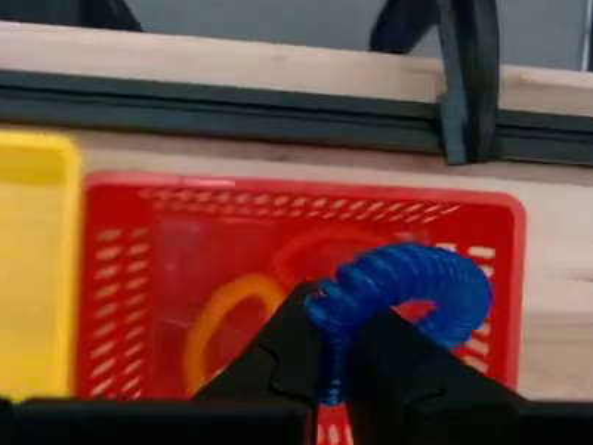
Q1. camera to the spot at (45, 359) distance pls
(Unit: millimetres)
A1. roughly 204 mm

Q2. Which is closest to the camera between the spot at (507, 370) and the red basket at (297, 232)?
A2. the spot at (507, 370)

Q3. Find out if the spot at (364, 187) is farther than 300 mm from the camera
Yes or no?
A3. no

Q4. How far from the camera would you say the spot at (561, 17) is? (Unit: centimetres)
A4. roughly 96.4 cm

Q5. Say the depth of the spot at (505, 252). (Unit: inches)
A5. roughly 6.6 in

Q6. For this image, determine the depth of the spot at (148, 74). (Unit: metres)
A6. roughly 0.202 m

